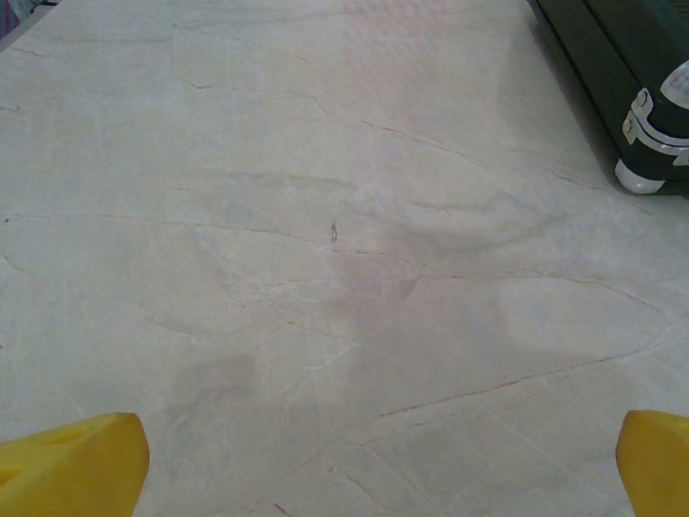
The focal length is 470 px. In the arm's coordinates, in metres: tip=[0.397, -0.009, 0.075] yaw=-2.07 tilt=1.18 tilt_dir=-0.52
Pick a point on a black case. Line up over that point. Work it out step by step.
Black case: at (664, 49)
Where the gripper would land: (369, 512)
Offset right in the image: about 0.115 m
Offset up in the image: about 0.153 m
Image right, in the arm's axes = (cos(yaw), sin(yaw)) = (cos(-2.07), sin(-2.07)) = (-0.479, -0.878)
Image up, in the arm's axes = (-sin(yaw), cos(yaw)) = (0.878, -0.479)
Move = offset right * image right + offset up * image up = 0.115 * (-0.479, -0.878) + 0.153 * (0.878, -0.479) = (0.079, -0.174) m
Goal = tip + move = (0.397, -0.009) + (0.079, -0.174) = (0.476, -0.183) m
Length of the move = sqrt(0.079^2 + (-0.174)^2) = 0.191 m
Already lined up (within 0.02 m)? 0.191 >= 0.02, so no
